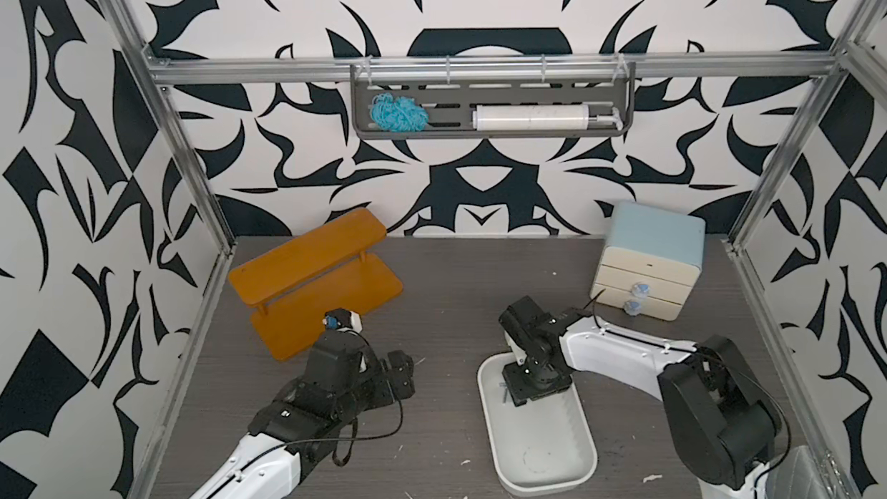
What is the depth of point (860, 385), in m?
0.907
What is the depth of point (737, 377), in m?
0.550
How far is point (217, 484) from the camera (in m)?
0.501
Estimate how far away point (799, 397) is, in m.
1.028
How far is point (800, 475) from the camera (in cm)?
80.8
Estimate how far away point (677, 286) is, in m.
1.003
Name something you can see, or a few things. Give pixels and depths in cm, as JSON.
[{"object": "teal scrubber ball", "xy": [389, 110], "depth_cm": 92.1}, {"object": "orange two-tier shelf", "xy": [294, 286], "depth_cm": 96.1}, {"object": "blue cream drawer box", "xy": [650, 259], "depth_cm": 98.6}, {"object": "white roll in rack", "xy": [484, 117], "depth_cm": 91.7}]
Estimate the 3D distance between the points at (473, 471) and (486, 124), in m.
0.580
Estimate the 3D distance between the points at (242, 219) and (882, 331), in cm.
122.8
